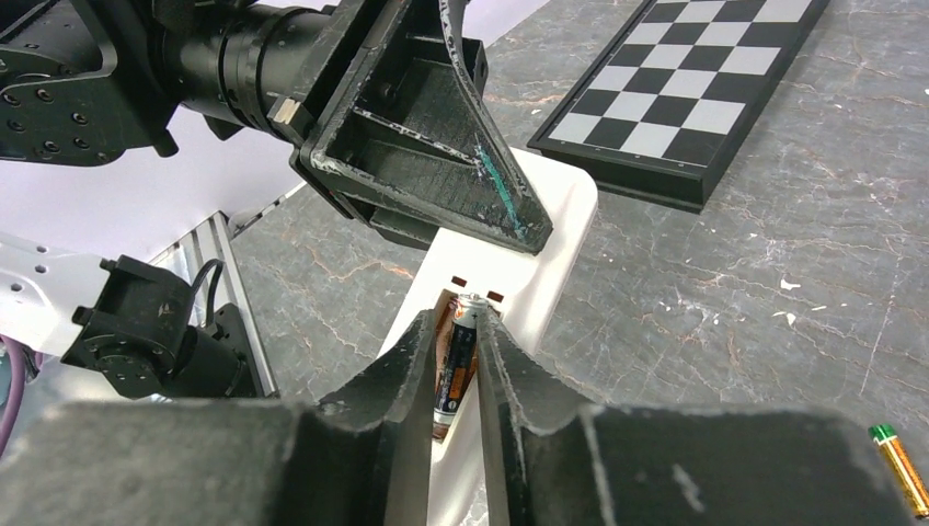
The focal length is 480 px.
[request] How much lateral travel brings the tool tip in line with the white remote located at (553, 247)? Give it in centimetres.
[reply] Right 3.2 centimetres
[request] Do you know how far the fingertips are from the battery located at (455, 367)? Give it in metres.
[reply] About 0.016 metres
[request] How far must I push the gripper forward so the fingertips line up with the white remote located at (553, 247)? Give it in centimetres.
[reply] About 2.4 centimetres
